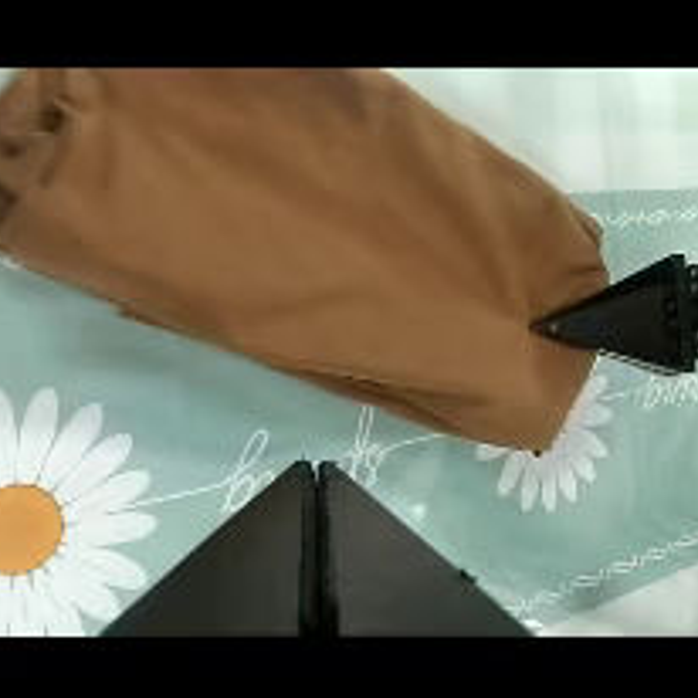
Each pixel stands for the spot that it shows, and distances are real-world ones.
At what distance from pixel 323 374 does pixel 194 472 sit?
84mm

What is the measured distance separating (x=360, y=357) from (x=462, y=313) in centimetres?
7.1

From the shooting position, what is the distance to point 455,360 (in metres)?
0.441

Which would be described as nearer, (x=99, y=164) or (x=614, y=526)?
(x=99, y=164)

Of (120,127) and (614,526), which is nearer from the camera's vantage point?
(120,127)

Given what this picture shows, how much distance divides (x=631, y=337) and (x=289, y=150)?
19.6cm

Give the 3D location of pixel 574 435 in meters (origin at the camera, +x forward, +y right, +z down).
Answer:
(0.518, 0.142, 0.055)

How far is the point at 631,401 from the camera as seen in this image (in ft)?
1.795

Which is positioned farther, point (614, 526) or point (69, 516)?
point (614, 526)

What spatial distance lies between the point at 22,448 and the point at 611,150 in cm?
40.8

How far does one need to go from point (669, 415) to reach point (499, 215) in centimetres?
21.1

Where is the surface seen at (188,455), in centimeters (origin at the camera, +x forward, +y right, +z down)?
(37.9, -7.5, 5.0)

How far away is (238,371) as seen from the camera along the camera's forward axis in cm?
39.5

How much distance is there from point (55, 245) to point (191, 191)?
6.7 centimetres

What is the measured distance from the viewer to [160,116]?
1.211 ft

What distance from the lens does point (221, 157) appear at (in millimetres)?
385

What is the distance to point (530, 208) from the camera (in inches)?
18.64

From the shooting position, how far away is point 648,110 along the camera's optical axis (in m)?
0.562

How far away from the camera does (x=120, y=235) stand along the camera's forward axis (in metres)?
0.355

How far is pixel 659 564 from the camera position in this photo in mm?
558

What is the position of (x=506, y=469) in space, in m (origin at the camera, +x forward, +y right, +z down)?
(0.486, 0.094, 0.072)
